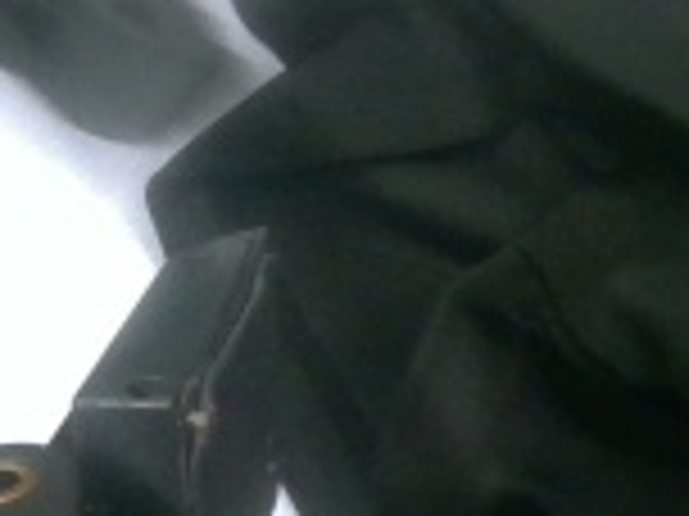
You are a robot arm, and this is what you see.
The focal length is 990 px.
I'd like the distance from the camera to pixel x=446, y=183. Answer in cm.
From where the picture was taken, pixel x=446, y=183 is about 17.1 cm away.
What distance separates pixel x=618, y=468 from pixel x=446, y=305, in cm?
The 3D distance between pixel x=618, y=468 and pixel x=446, y=305 comes to 3.7 cm.
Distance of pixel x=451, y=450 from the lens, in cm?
In this image, the depth of pixel x=451, y=450 is roughly 13.1 cm.
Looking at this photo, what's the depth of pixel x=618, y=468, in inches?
The distance from the camera to pixel x=618, y=468 is 5.2 in.
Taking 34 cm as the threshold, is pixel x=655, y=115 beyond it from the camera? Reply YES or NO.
NO.
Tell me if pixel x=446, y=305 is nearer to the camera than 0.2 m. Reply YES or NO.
YES.
